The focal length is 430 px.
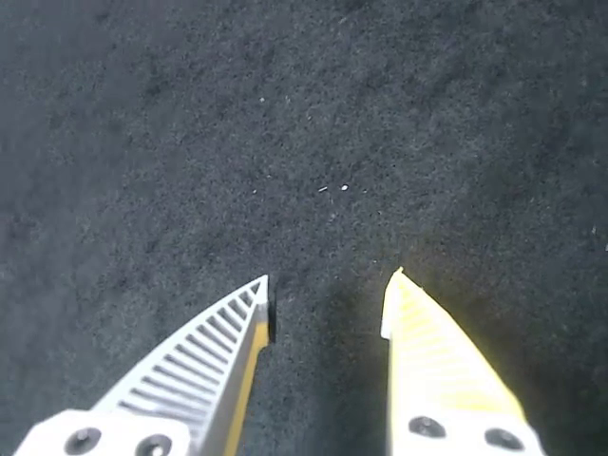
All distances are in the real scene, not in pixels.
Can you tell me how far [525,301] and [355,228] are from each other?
59 millimetres

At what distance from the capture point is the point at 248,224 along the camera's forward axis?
0.525ft

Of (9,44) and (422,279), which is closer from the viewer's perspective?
(422,279)

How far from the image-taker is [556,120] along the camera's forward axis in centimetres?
14.8

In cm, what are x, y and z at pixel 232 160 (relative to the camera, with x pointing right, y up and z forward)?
(-2.8, 2.6, 16.6)

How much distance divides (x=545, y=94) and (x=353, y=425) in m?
0.130

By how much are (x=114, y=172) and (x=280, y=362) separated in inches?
4.06

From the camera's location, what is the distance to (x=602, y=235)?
0.450 feet

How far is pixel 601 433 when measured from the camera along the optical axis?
0.125 meters

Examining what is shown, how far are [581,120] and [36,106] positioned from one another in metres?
0.219

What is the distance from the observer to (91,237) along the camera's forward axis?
176 mm

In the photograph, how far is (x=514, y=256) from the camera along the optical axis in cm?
14.0

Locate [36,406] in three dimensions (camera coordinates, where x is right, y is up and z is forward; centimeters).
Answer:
(-10.4, -7.0, 16.8)

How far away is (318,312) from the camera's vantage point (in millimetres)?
148

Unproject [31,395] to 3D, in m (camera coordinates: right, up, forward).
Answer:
(-0.107, -0.066, 0.169)

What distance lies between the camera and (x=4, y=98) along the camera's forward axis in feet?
0.640

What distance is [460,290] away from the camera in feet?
0.462

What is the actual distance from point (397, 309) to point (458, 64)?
0.099 meters

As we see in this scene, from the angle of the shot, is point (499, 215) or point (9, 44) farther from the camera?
point (9, 44)

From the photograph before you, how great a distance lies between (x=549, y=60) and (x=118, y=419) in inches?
6.71
